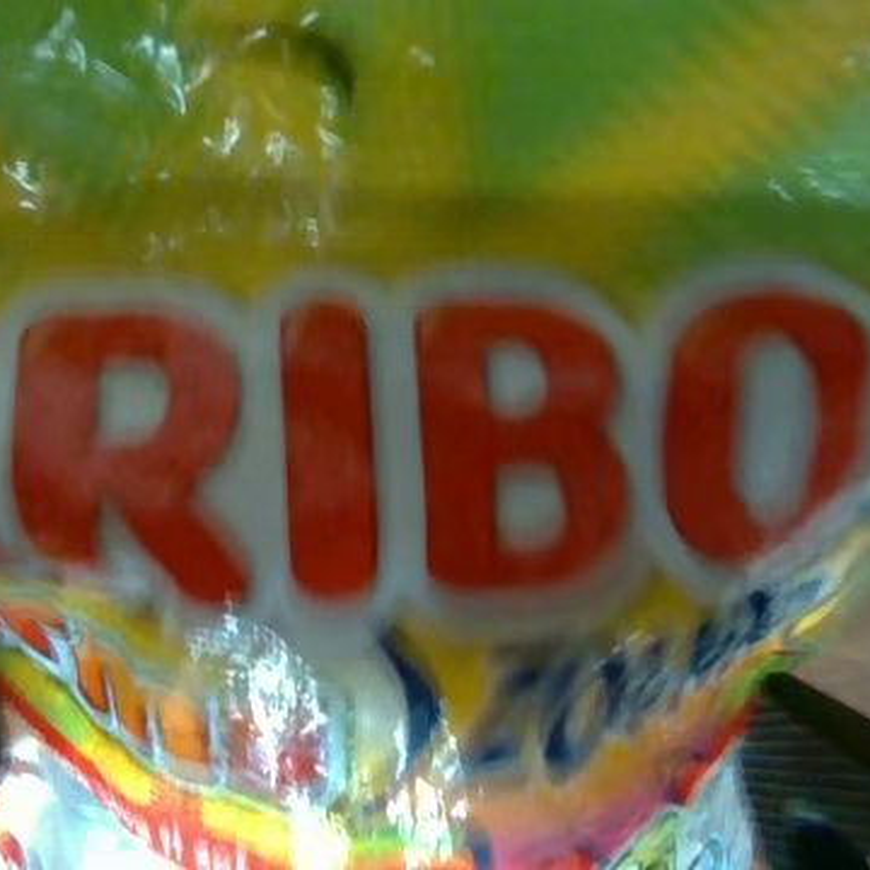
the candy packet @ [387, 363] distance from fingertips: 4.9 centimeters.
